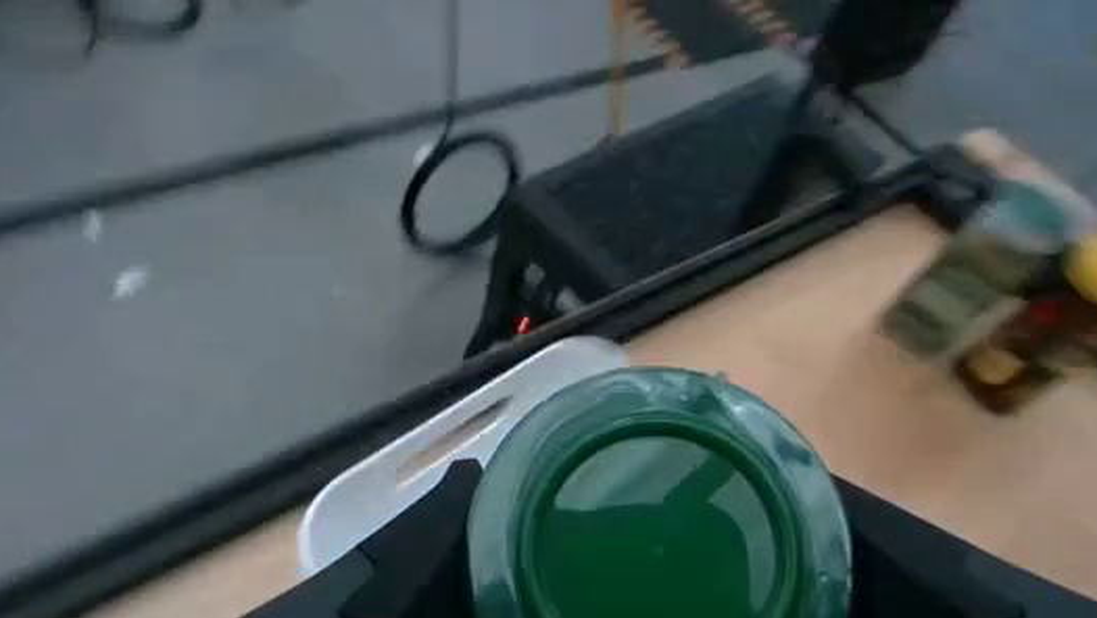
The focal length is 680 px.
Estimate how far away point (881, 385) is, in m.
0.403
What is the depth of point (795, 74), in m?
2.257
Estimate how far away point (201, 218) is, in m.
1.394
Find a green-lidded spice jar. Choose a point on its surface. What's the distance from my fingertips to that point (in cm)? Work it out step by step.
Where the fingertips would meet: pixel (631, 500), depth ≈ 11.0 cm
Green-lidded spice jar: pixel (657, 552), depth ≈ 7.3 cm
Forward = object depth - fingertip depth = 7.3 - 11.0 = -3.7 cm
Right of the fingertips ≈ 0.0 cm
Down from the fingertips ≈ -0.1 cm
Straight-line distance = √(forward² + right² + down²) = √((-3.7)² + 0.0² + (-0.1)²) = 3.7 cm
